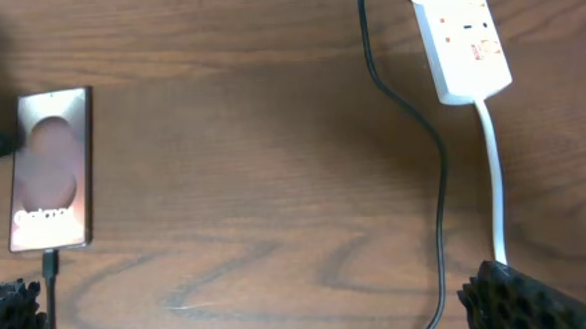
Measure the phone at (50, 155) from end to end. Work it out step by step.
True size ≈ 15.9 cm
Edges: (50, 92), (50, 248)
Size in the image = 248 - 92 = 156 px
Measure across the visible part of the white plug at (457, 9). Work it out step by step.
True size ≈ 6.6 cm
Edges: (418, 18), (486, 3)
Size in the image = √((486 - 418)² + (18 - 3)²) = 70 px
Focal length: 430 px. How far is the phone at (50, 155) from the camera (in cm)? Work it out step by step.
Depth = focal length × true size / size in the image = 430 × 15.9 / 156 = 43.8 cm
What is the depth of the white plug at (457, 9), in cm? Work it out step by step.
Depth = focal length × true size / size in the image = 430 × 6.6 / 70 = 40.5 cm
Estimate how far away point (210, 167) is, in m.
0.42
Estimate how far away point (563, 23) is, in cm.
43.9
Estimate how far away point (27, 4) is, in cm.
49.6
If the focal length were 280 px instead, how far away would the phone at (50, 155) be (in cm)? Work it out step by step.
Depth = focal length × true size / size in the image = 280 × 15.9 / 156 = 28.5 cm
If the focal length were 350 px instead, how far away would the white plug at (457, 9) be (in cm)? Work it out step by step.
Depth = focal length × true size / size in the image = 350 × 6.6 / 70 = 33.0 cm
